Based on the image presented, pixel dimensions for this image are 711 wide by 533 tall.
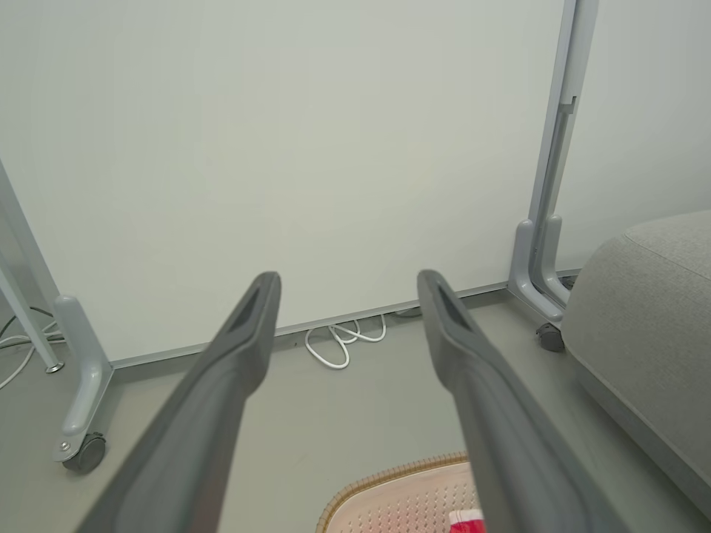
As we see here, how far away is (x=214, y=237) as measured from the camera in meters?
0.663

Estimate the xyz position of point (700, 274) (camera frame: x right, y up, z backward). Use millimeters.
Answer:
(428, -10, -429)

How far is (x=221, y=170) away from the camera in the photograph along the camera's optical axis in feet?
2.005

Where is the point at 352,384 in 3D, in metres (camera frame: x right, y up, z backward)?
(-0.005, -0.243, -0.749)

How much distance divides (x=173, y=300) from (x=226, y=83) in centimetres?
41.4

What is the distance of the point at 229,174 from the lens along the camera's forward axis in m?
0.618

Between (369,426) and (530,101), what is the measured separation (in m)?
0.692

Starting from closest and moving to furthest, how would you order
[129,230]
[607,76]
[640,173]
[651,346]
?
[651,346] → [129,230] → [607,76] → [640,173]

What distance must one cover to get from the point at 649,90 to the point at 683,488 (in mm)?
751

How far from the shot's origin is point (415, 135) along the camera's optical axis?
66.5cm

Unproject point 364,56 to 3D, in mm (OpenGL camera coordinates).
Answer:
(14, 347, -580)

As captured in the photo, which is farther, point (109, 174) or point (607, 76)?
point (607, 76)

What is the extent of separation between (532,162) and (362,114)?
390 mm

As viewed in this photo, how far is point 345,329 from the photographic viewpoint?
0.874 metres

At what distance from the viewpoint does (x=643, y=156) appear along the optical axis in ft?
2.658

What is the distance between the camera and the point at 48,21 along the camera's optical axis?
463mm

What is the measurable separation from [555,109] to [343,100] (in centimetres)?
44.2

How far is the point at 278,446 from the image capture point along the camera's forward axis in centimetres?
63.6

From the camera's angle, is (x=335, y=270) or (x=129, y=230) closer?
(x=129, y=230)

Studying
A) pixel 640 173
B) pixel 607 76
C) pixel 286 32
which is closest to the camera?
pixel 286 32

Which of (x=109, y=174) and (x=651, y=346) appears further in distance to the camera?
(x=109, y=174)

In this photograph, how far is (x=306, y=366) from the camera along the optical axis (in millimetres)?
801

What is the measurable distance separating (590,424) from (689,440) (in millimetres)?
210
